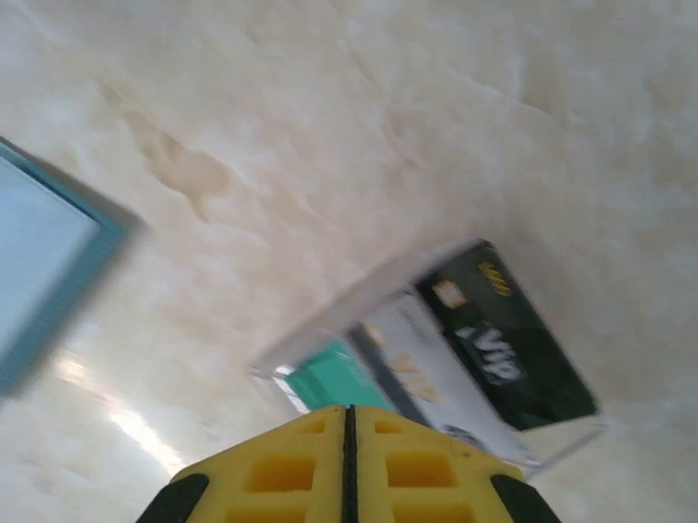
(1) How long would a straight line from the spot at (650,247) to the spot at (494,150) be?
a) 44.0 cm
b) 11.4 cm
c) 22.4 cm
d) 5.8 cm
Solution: b
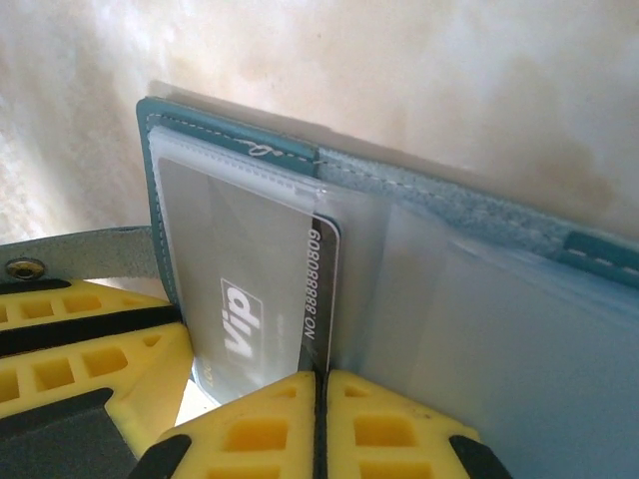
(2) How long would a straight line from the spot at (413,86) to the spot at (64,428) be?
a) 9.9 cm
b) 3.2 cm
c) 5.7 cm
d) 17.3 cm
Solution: a
